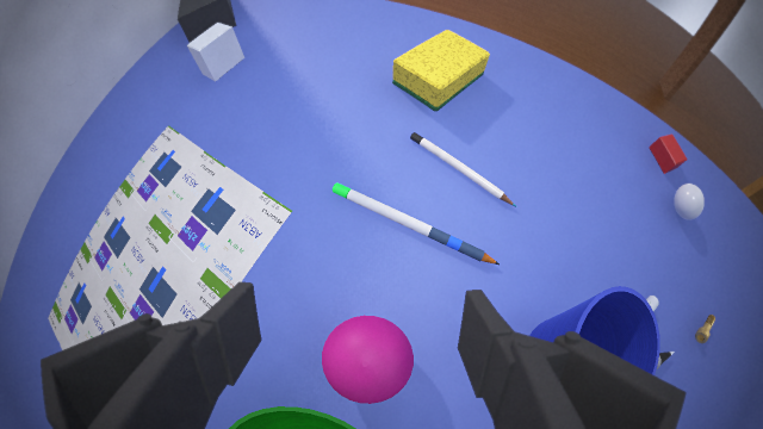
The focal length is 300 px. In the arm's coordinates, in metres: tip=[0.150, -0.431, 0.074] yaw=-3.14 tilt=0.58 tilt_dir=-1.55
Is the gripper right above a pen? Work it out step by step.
Pen: at (413, 223)
Spot straight below the gripper: (365, 325)
Gap right in the image: about 0.032 m
Gap up in the image: about 0.077 m
Image right, in the arm's axes = (cos(yaw), sin(yaw)) = (cos(-3.14), sin(-3.14)) = (-1.000, -0.002)
Image up, in the arm's axes = (-sin(yaw), cos(yaw)) = (0.002, -1.000)
Move = gap right * image right + gap up * image up = 0.032 * (-1.000, -0.002) + 0.077 * (0.002, -1.000) = (-0.032, -0.077) m
Target = tip + move = (0.150, -0.431) + (-0.032, -0.077) = (0.118, -0.508) m
Length of the move = sqrt((-0.032)^2 + (-0.077)^2) = 0.083 m
Lined up (within 0.02 m)? 0.083 >= 0.02, so no
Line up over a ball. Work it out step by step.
Ball: at (367, 359)
Spot straight below the gripper: (365, 325)
Gap right in the image: about 0.002 m
Gap up in the image: about -0.019 m
Image right, in the arm's axes = (cos(yaw), sin(yaw)) = (cos(-3.14), sin(-3.14)) = (-1.000, -0.002)
Image up, in the arm's axes = (-sin(yaw), cos(yaw)) = (0.002, -1.000)
Move = gap right * image right + gap up * image up = 0.002 * (-1.000, -0.002) + (-0.019) * (0.002, -1.000) = (-0.002, 0.019) m
Target = tip + move = (0.150, -0.431) + (-0.002, 0.019) = (0.148, -0.412) m
Length of the move = sqrt((-0.002)^2 + 0.019^2) = 0.019 m
Already lined up (within 0.02 m)? 0.019 < 0.02, so yes
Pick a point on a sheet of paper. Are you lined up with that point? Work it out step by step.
Sheet of paper: at (166, 243)
Spot straight below the gripper: (365, 325)
Gap right in the image: about -0.191 m
Gap up in the image: about 0.054 m
Image right, in the arm's axes = (cos(yaw), sin(yaw)) = (cos(-3.14), sin(-3.14)) = (-1.000, -0.002)
Image up, in the arm's axes = (-sin(yaw), cos(yaw)) = (0.002, -1.000)
Move = gap right * image right + gap up * image up = -0.191 * (-1.000, -0.002) + 0.054 * (0.002, -1.000) = (0.191, -0.054) m
Target = tip + move = (0.150, -0.431) + (0.191, -0.054) = (0.341, -0.485) m
Length of the move = sqrt(0.191^2 + (-0.054)^2) = 0.198 m
Lined up (within 0.02 m)? 0.198 >= 0.02, so no
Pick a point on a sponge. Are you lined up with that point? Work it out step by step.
Sponge: at (439, 69)
Spot straight below the gripper: (365, 325)
Gap right in the image: about 0.060 m
Gap up in the image: about 0.224 m
Image right, in the arm's axes = (cos(yaw), sin(yaw)) = (cos(-3.14), sin(-3.14)) = (-1.000, -0.002)
Image up, in the arm's axes = (-sin(yaw), cos(yaw)) = (0.002, -1.000)
Move = gap right * image right + gap up * image up = 0.060 * (-1.000, -0.002) + 0.224 * (0.002, -1.000) = (-0.060, -0.224) m
Target = tip + move = (0.150, -0.431) + (-0.060, -0.224) = (0.090, -0.655) m
Length of the move = sqrt((-0.060)^2 + (-0.224)^2) = 0.232 m
Lined up (within 0.02 m)? 0.232 >= 0.02, so no
